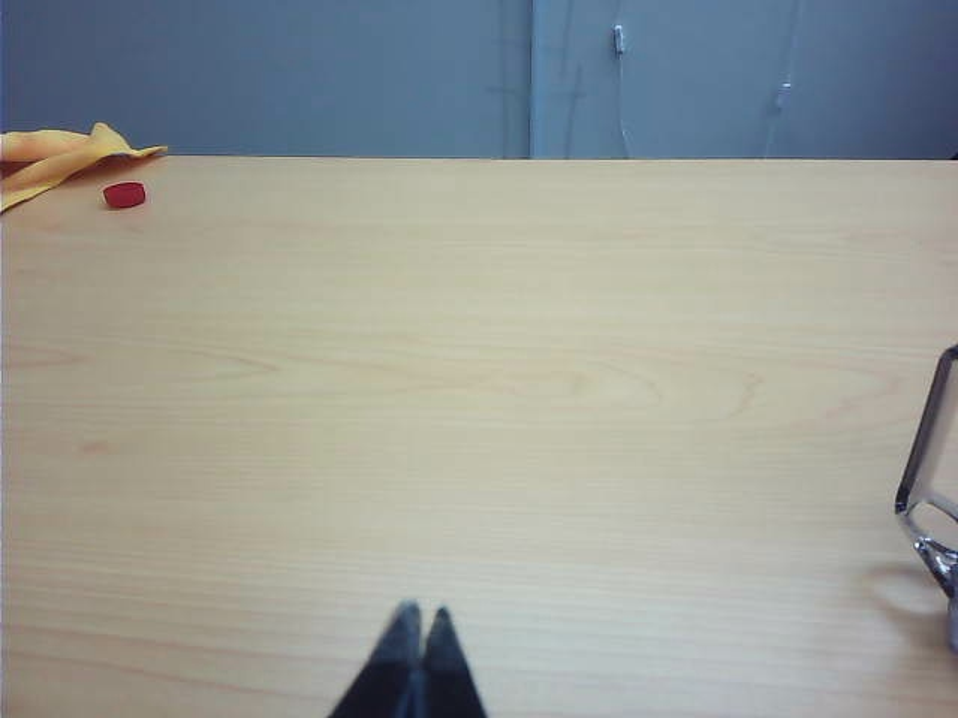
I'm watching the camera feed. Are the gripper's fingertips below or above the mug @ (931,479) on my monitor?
below

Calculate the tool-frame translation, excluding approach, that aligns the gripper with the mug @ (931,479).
right 0.168 m; down 0.079 m

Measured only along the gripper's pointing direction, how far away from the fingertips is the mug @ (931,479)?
~0.134 m

